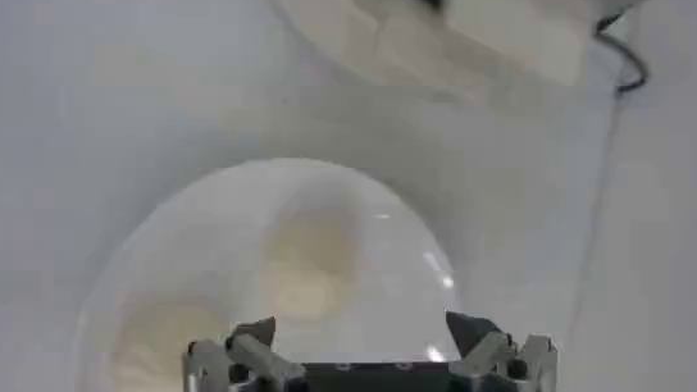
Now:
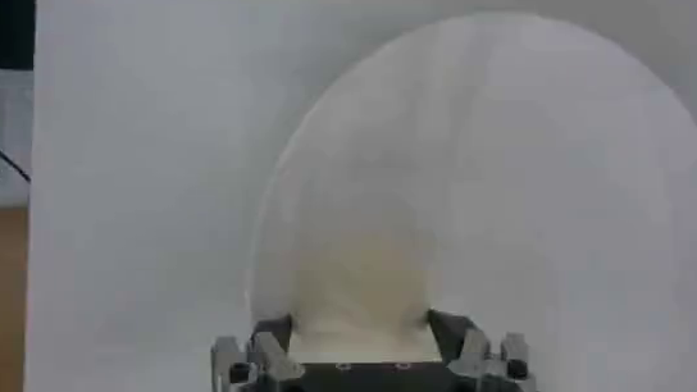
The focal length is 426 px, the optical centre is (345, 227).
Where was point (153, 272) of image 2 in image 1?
out of view
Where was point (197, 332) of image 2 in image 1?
[27, 361]
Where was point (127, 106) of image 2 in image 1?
[4, 169]
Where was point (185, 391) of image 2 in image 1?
out of view
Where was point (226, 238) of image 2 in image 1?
[69, 287]
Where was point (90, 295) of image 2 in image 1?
out of view
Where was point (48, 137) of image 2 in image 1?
out of view
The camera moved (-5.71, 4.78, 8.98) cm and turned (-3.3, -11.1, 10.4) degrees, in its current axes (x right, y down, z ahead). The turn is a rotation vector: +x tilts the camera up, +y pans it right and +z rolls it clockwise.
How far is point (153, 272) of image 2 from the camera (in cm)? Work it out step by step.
Match in image 1: out of view, so can't triangulate
Depth ~ 23.8 cm
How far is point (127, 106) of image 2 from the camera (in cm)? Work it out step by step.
Match in image 1: (4, 169)
Lens distortion: small
With the camera's turn undone = (4, 169) rotated by (3.3, 11.1, -10.4) degrees = (115, 201)
Parallax in y = 201 - 106 = 95 px
Pixels from centre = 201 - 227 = -26 px
Depth = (focal length * move down - pixels from centre * move ahead) / parallax = (426 * 4.78 - (-26) * 8.98) / 95 = (2036.28 - (-233.48)) / 95 = 2269.76 / 95 = 23.9 cm
